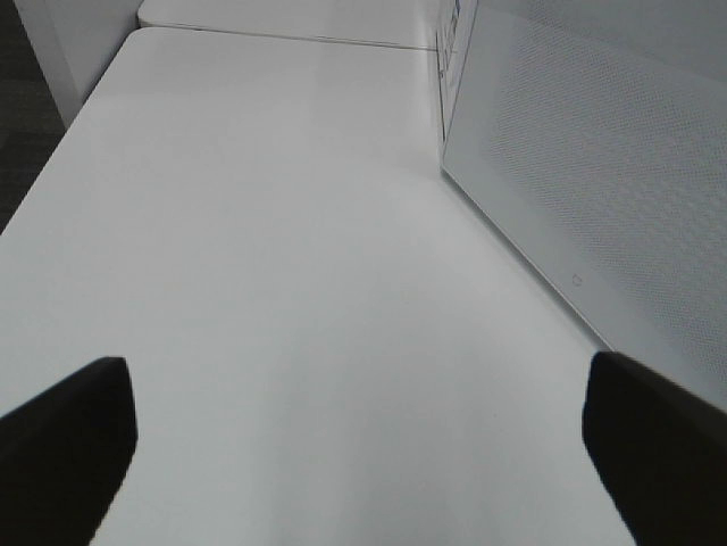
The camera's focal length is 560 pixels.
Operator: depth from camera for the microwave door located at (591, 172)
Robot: Approx. 363 mm
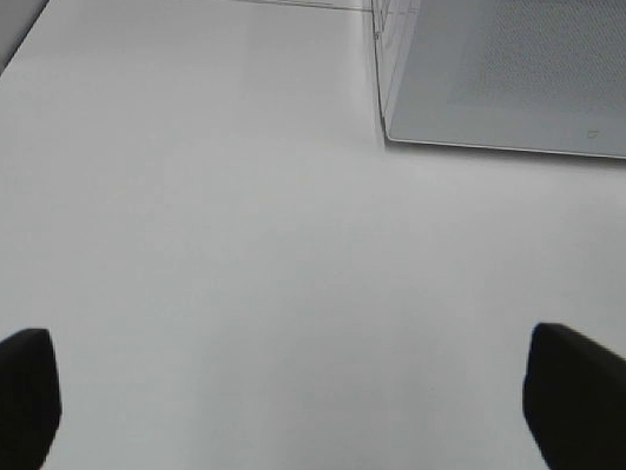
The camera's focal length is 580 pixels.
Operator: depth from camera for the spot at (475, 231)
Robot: Approx. 467 mm
